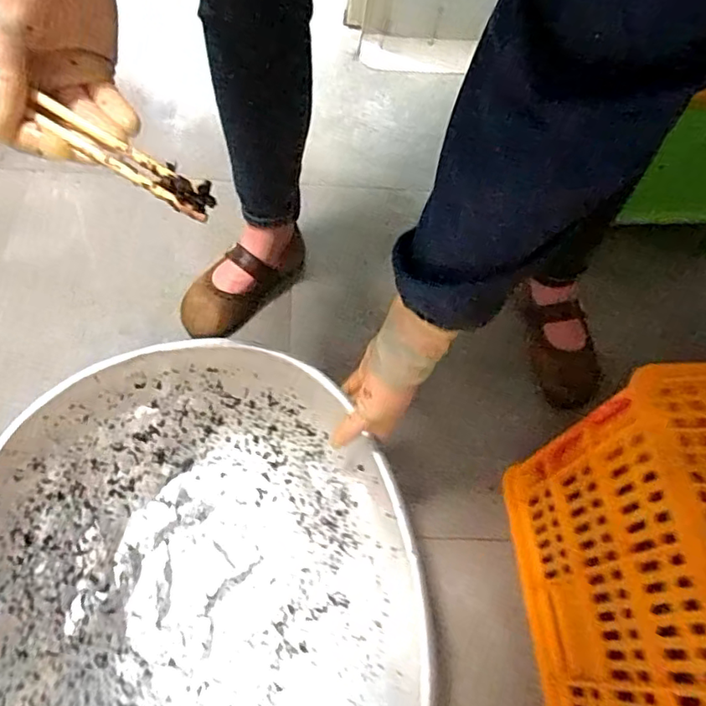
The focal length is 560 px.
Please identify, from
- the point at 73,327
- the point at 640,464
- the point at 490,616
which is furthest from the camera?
the point at 73,327

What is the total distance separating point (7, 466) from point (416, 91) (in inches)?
39.64

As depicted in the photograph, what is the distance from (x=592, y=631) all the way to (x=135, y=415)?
521mm

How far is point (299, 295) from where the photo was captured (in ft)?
2.862

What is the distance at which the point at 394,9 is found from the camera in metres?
1.152

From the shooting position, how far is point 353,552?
22.83 inches

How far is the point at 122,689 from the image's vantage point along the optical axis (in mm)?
513

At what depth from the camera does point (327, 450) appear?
60.4 cm

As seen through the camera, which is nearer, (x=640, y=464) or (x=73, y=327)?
(x=640, y=464)

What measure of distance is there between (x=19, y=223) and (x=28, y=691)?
718mm

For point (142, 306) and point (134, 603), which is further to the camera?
point (142, 306)

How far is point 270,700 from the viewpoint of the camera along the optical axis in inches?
20.90

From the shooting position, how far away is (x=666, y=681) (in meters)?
0.466

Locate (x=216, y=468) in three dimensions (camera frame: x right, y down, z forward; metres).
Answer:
(-0.159, 0.135, 0.628)

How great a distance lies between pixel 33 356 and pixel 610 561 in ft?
2.537

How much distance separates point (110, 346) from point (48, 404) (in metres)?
0.289

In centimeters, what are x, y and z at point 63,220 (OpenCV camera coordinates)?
(-48.6, -21.8, 90.7)

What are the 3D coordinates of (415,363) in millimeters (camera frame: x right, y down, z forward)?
(50, 11, 471)

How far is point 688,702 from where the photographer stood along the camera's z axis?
0.442m

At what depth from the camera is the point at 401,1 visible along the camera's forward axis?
1141mm

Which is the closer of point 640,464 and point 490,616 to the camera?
point 640,464

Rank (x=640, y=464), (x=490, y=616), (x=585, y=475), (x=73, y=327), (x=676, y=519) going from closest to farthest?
1. (x=676, y=519)
2. (x=640, y=464)
3. (x=585, y=475)
4. (x=490, y=616)
5. (x=73, y=327)

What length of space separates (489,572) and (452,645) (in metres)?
0.099
